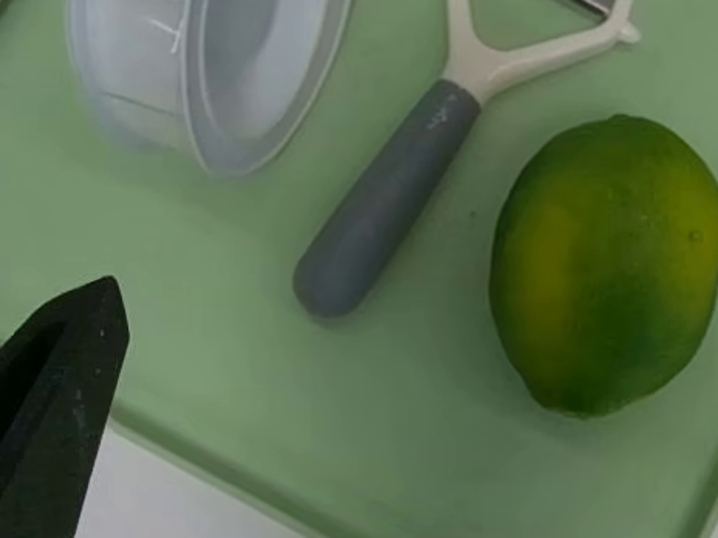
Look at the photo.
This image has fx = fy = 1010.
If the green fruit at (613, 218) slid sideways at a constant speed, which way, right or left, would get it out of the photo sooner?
right

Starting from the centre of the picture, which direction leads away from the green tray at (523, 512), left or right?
left

